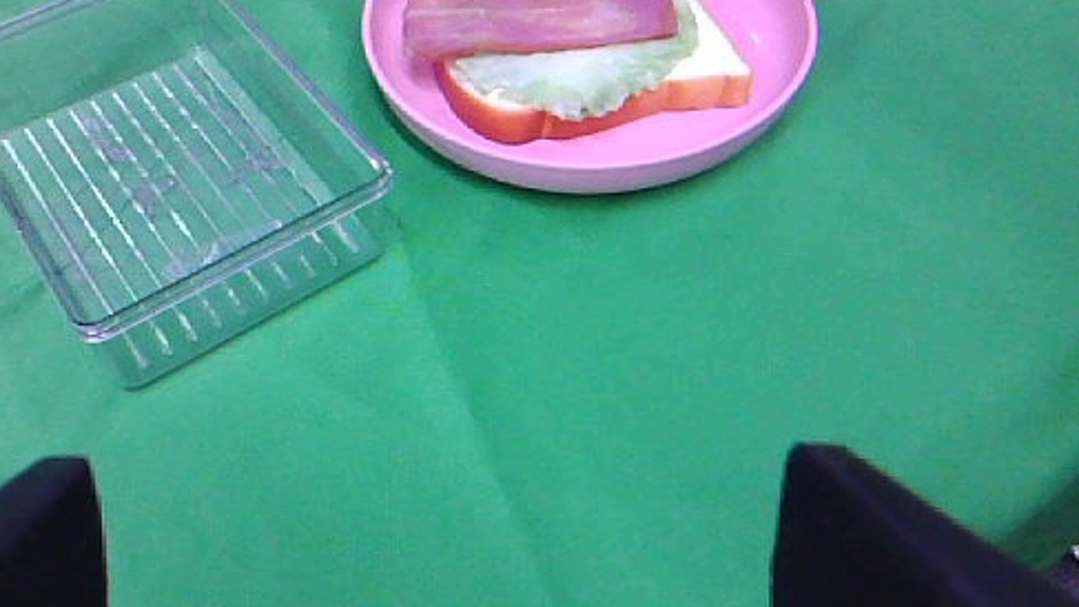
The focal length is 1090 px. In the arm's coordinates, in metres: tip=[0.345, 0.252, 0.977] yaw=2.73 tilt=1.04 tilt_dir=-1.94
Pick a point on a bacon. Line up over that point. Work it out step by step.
Bacon: pixel (450, 23)
Where the gripper would land: below the image
Gap right in the image ≈ 0.000 m
Gap up in the image ≈ 0.344 m
Image right, in the arm's axes = (cos(yaw), sin(yaw)) = (cos(2.73), sin(2.73)) = (-0.916, 0.400)
Image up, in the arm's axes = (-sin(yaw), cos(yaw)) = (-0.400, -0.916)
Move = gap right × image right + gap up × image up = 0.000 × (-0.916, 0.400) + 0.344 × (-0.400, -0.916) = (-0.138, -0.315) m
New position = tip + move = (0.345, 0.252) + (-0.138, -0.315) = (0.207, -0.063) m
Distance to move = √((-0.138)² + (-0.315)²) = 0.344 m
Lined up to begin with (within 0.02 m)? 0.344 ≥ 0.02, so no
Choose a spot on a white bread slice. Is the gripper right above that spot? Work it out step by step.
White bread slice: pixel (712, 76)
Where the gripper would land: below the image
Gap right in the image ≈ 0.118 m
Gap up in the image ≈ 0.315 m
Image right, in the arm's axes = (cos(yaw), sin(yaw)) = (cos(2.73), sin(2.73)) = (-0.916, 0.400)
Image up, in the arm's axes = (-sin(yaw), cos(yaw)) = (-0.400, -0.916)
Move = gap right × image right + gap up × image up = 0.118 × (-0.916, 0.400) + 0.315 × (-0.400, -0.916) = (-0.234, -0.241) m
New position = tip + move = (0.345, 0.252) + (-0.234, -0.241) = (0.111, 0.011) m
Distance to move = √((-0.234)² + (-0.241)²) = 0.336 m
Lined up (within 0.02 m)? 0.336 ≥ 0.02, so no
